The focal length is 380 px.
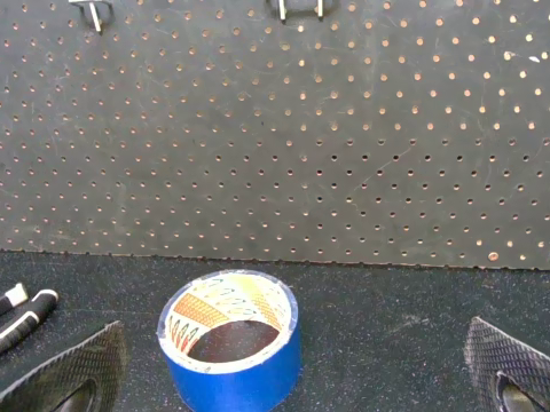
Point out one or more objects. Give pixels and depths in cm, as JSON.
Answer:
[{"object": "blue tape roll", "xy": [232, 337], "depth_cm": 29.5}]

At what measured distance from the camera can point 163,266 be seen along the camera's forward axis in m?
0.385

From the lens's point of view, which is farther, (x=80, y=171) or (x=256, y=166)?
(x=80, y=171)

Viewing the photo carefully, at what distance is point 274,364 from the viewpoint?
22.5 cm

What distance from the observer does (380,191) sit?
1.066ft

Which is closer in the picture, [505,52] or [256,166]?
[505,52]

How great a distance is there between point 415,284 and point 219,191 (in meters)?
0.198

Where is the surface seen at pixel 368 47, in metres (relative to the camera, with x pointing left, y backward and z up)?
(-0.072, -0.283, 0.121)

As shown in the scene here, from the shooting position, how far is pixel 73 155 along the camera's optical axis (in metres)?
0.372

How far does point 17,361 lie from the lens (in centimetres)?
29.7

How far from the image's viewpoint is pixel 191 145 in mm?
345

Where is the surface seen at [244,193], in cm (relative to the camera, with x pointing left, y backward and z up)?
(2.8, -35.3, 1.1)

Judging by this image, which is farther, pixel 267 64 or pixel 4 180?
pixel 4 180

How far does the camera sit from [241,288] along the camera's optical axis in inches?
11.27

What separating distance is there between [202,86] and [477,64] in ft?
0.716

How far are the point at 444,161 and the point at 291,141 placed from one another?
129mm

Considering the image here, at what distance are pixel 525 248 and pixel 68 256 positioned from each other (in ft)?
1.481

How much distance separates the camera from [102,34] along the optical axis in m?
0.322
